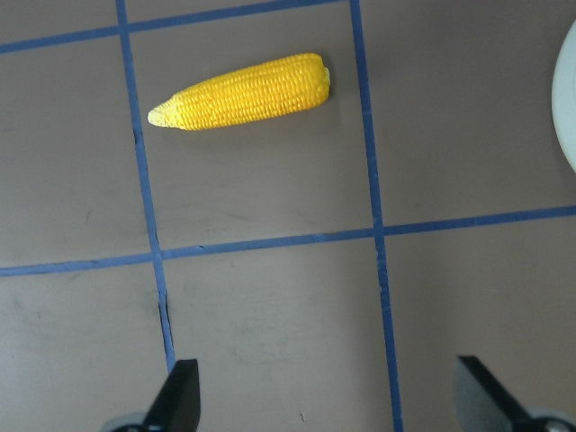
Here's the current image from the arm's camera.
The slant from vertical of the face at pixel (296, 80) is 88°.
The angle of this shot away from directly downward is 7°.
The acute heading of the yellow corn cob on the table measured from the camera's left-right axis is 12°.
